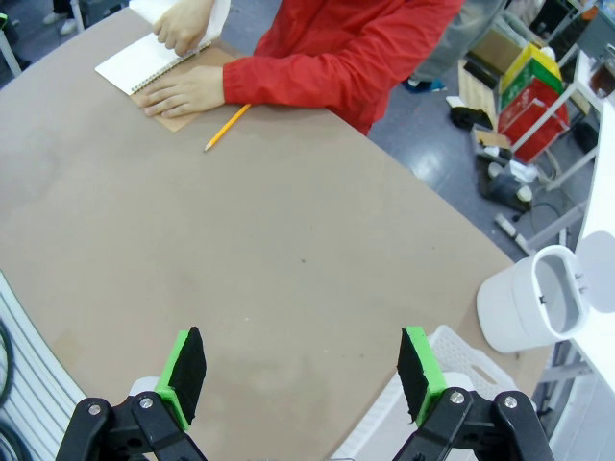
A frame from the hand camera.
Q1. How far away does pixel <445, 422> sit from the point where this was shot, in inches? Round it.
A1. 3

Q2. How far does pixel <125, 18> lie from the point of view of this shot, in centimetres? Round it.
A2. 63

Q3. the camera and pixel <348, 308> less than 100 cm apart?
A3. yes

